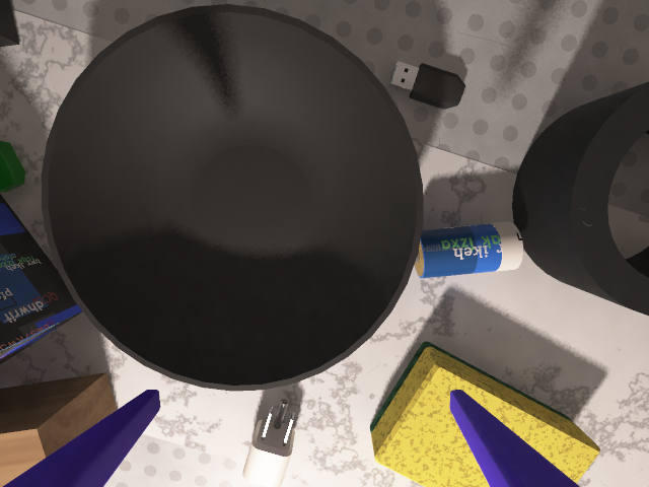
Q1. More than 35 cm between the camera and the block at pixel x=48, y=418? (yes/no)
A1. no

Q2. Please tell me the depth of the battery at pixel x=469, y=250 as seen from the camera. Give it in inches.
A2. Close to 7 in.

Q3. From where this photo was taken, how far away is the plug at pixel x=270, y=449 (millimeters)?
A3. Approximately 192 mm.

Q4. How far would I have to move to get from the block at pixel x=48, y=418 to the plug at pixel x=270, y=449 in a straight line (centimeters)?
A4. About 11 cm, straight-line.

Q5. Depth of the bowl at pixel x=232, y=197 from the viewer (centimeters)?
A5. 19 cm or so.

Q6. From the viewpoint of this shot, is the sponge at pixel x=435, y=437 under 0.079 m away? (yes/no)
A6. no

